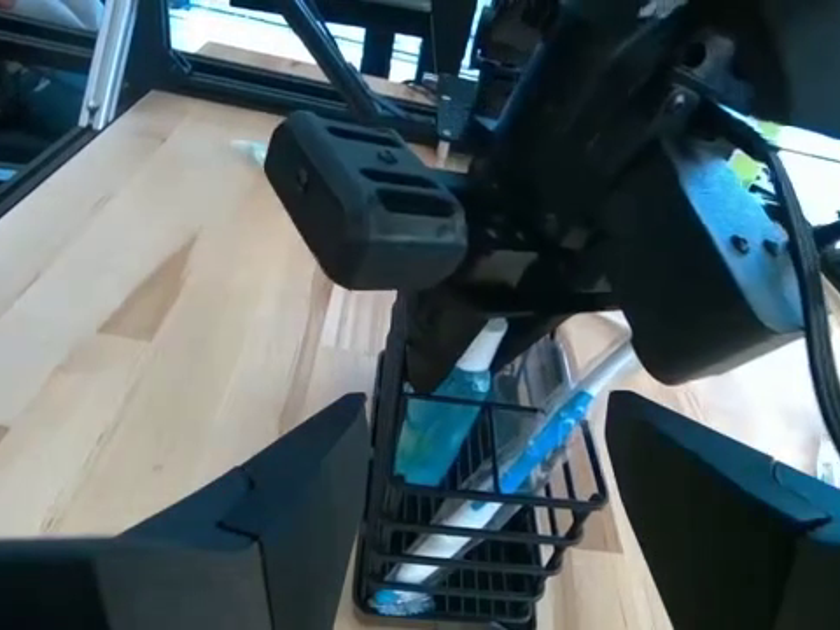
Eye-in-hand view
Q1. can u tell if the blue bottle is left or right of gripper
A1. Left.

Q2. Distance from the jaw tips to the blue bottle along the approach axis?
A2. 10.4 centimetres.

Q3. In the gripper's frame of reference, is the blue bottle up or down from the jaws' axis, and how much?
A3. Down 6.8 centimetres.

